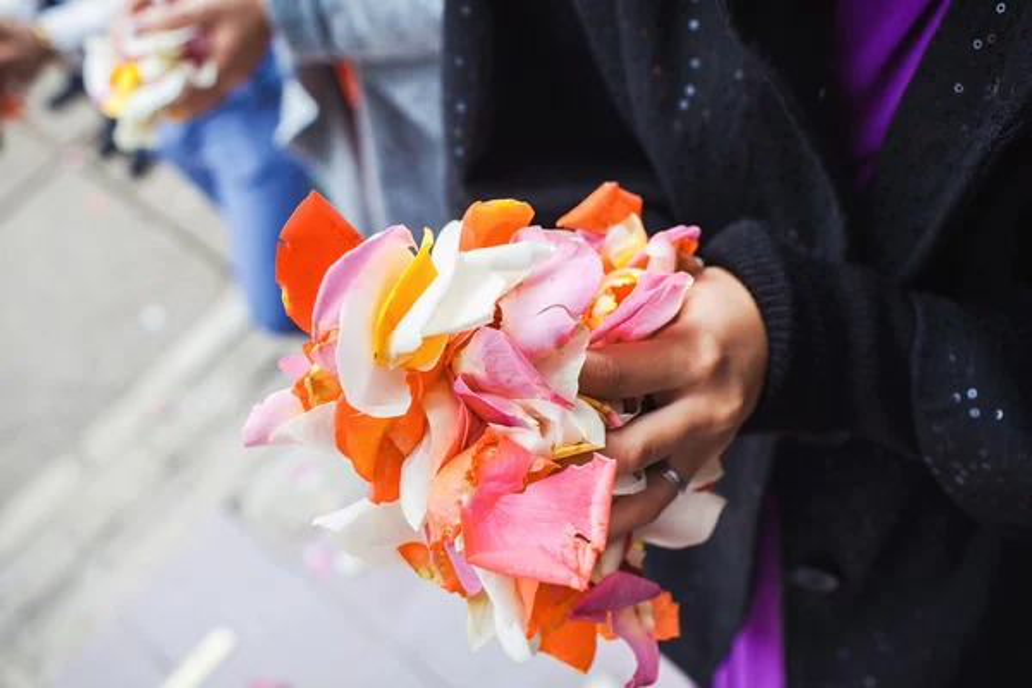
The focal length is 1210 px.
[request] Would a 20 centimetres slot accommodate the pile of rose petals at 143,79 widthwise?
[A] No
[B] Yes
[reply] B
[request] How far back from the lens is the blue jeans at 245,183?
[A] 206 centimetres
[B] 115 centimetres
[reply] B
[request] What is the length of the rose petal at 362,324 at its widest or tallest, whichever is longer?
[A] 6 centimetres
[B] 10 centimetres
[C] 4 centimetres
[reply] A
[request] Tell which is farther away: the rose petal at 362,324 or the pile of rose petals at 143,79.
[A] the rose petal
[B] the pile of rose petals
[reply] B
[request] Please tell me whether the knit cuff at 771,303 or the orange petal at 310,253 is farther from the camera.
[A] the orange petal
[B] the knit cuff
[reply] B
